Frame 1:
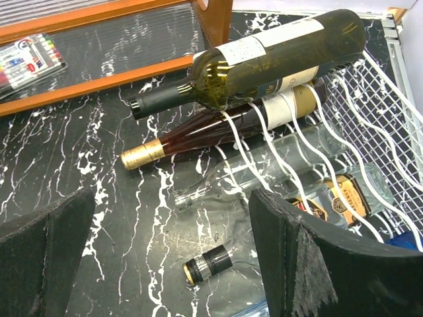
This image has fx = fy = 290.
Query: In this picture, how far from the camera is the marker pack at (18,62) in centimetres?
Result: The marker pack at (18,62) has a depth from the camera of 48.7 cm.
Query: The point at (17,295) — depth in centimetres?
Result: The distance between the lens and the point at (17,295) is 7.5 cm.
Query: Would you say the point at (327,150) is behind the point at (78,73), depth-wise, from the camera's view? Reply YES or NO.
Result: NO
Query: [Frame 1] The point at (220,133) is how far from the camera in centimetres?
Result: Relative to the camera, the point at (220,133) sits at a depth of 42.6 cm.
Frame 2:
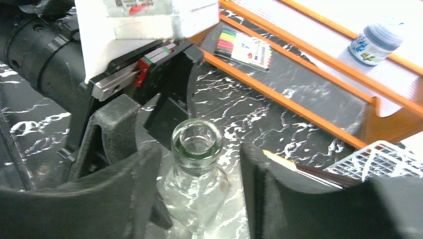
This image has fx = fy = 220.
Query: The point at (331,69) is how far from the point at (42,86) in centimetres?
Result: Measured point to point, the point at (42,86) and the point at (331,69) are 64.7 cm apart.
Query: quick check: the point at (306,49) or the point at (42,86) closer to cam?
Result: Looking at the point at (306,49) and the point at (42,86), the camera sits closer to the point at (42,86).
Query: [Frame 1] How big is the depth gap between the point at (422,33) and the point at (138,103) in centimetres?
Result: The range offset of the point at (422,33) beyond the point at (138,103) is 26.8 cm.
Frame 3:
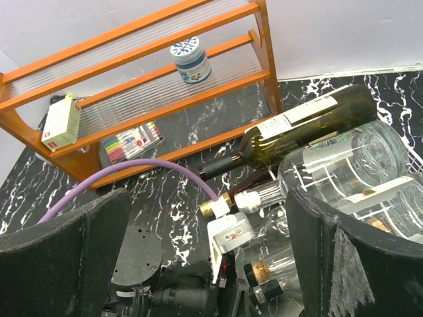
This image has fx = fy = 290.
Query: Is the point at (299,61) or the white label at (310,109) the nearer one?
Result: Of the point at (299,61) and the white label at (310,109), the camera is closer to the white label at (310,109).
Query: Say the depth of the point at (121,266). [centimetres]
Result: The estimated depth of the point at (121,266) from the camera is 24.4 cm.
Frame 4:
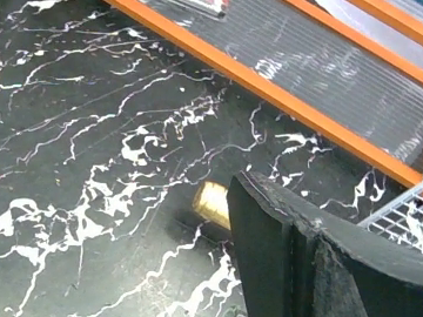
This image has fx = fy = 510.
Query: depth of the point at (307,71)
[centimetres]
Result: In this image, the depth of the point at (307,71) is roughly 60.9 cm.
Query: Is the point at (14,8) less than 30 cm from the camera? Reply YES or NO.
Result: NO
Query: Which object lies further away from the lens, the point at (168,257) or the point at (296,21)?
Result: Of the point at (168,257) and the point at (296,21), the more distant from the viewpoint is the point at (296,21).
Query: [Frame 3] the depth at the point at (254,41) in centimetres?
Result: The depth of the point at (254,41) is 59.1 cm.
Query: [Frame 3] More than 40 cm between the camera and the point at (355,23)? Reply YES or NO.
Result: YES
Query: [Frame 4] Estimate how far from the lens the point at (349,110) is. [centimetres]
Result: The range from the camera to the point at (349,110) is 60.3 cm.
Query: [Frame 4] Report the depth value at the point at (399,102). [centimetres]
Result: The distance between the lens and the point at (399,102) is 64.9 cm.
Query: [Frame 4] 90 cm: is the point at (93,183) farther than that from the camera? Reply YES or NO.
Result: NO
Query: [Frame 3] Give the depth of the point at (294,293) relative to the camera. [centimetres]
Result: Looking through the camera, the point at (294,293) is about 46.6 cm away.
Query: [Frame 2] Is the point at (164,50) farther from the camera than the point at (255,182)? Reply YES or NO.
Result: YES
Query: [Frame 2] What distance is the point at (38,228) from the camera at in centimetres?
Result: From the lens, the point at (38,228) is about 4.4 cm away.
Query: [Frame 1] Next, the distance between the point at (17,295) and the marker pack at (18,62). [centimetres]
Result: The vector from the point at (17,295) to the marker pack at (18,62) has a length of 54.9 cm.
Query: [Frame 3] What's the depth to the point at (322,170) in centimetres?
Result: The point at (322,170) appears at a camera distance of 36.9 cm.
